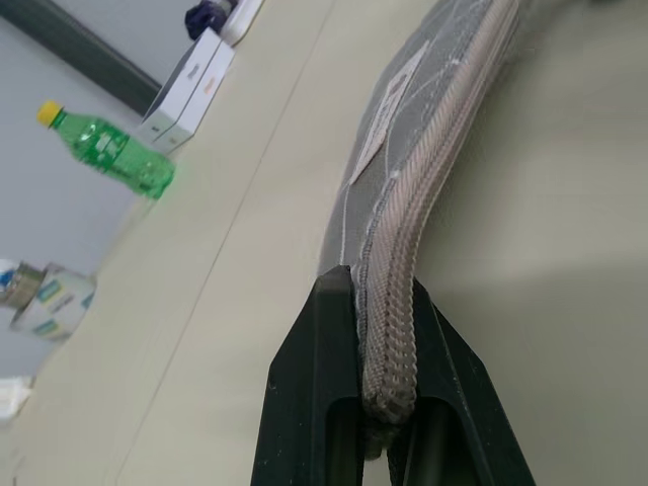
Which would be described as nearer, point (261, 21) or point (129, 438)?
point (129, 438)

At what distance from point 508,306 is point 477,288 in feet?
0.041

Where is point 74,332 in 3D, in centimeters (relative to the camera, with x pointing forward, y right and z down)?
(49.0, -30.7, 10.8)

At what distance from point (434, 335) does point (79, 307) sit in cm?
53.7

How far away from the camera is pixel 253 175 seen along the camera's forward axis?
1.074 ft

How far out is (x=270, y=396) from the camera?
0.199ft

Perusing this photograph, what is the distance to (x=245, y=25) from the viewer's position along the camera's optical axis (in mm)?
621

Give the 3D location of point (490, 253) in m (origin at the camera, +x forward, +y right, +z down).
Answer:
(0.133, 0.056, 0.003)

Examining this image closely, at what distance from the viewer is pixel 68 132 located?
0.451 meters

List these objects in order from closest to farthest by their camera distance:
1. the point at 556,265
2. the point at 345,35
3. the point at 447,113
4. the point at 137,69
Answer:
the point at 447,113 < the point at 556,265 < the point at 345,35 < the point at 137,69

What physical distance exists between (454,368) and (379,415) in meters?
0.014

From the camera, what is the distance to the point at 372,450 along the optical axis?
66 millimetres

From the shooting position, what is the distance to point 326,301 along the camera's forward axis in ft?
0.240

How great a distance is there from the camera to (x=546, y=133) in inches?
5.48

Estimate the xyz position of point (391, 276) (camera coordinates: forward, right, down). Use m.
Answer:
(0.068, 0.012, 0.005)

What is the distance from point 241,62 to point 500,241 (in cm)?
51.5

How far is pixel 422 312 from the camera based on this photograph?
69 mm

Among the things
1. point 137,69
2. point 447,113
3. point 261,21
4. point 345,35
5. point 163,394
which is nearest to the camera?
point 447,113

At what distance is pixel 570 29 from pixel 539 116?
0.043 m

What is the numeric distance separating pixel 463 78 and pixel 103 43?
957 mm

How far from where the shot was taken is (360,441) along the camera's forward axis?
62 millimetres

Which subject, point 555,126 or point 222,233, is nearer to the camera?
point 555,126

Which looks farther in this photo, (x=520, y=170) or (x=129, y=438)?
(x=129, y=438)
